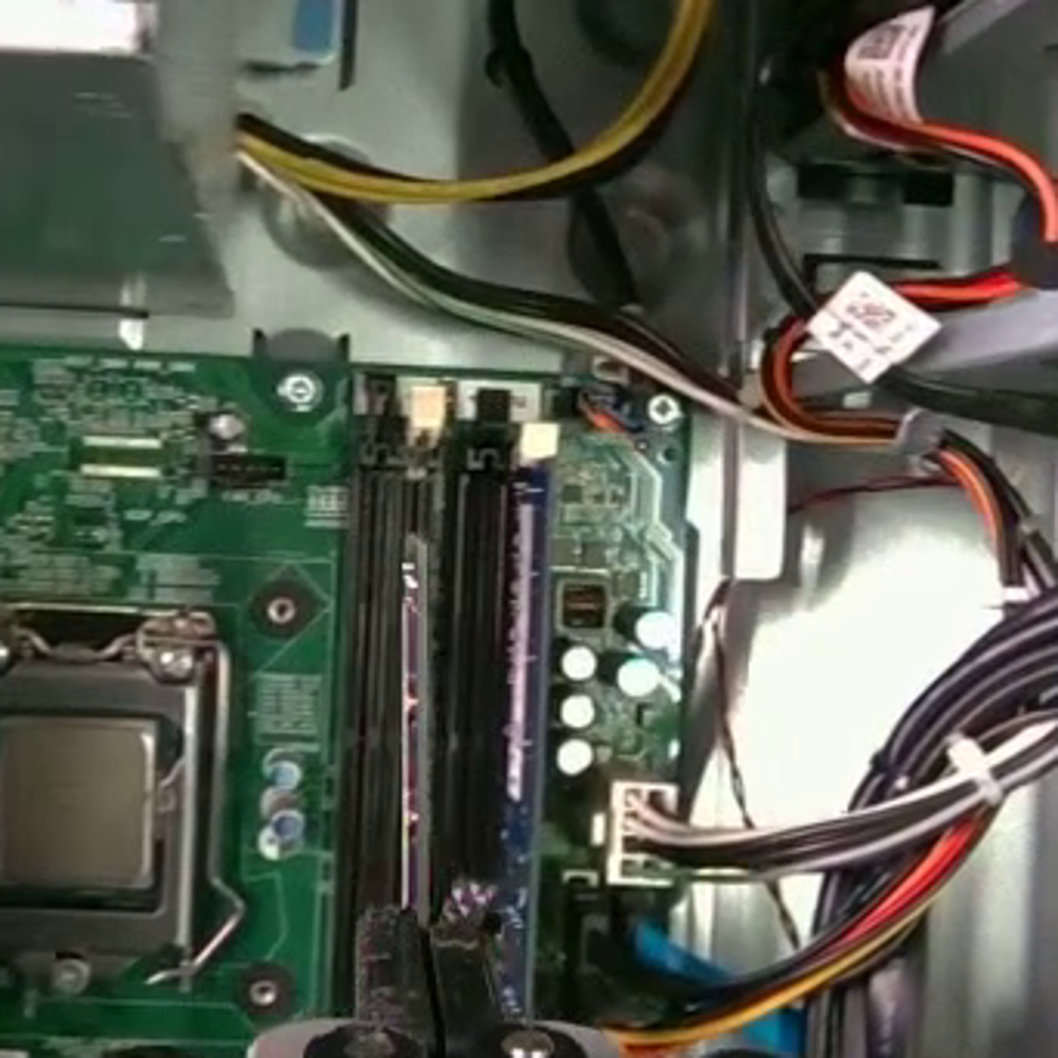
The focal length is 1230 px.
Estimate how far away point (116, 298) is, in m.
0.234
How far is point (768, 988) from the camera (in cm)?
19.7
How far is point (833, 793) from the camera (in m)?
0.260
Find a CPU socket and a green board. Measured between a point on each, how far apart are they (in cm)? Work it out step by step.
CPU socket: at (88, 709), depth ≈ 23.4 cm
Green board: at (38, 477), depth ≈ 24.0 cm
Difference in the image plane ≈ 4.6 cm
Depth difference = 24.0 - 23.4 = 0.6 cm
Straight-line distance = √(difference in the image plane² + depth difference²) = √(4.6² + 0.6²) = 4.6 cm
